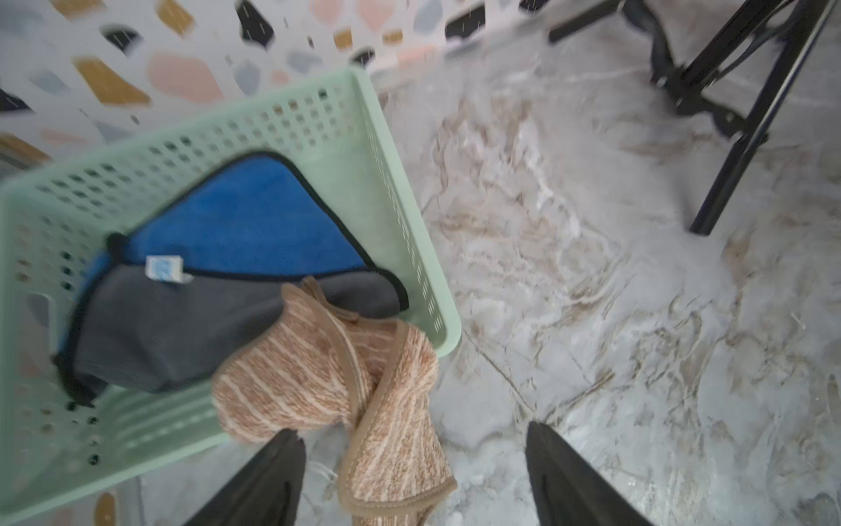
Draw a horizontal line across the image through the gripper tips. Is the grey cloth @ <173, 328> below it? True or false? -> False.
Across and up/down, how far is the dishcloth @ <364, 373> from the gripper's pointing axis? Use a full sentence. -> It's 3.3 cm to the left and 4.8 cm down in the gripper's frame.
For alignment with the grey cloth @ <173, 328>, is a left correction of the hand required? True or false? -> true
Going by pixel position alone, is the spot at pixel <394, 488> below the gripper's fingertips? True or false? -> True.
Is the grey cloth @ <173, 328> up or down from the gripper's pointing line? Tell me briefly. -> Go down.
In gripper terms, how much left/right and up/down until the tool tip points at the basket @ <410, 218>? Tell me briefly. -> Roughly 0.5 cm to the left and 2.1 cm up.
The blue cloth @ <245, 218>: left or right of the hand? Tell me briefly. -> Left.
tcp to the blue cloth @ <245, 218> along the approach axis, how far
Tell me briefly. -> I'd say 23.1 cm.
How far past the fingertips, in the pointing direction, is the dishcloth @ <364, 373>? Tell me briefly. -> 7.5 cm or so.
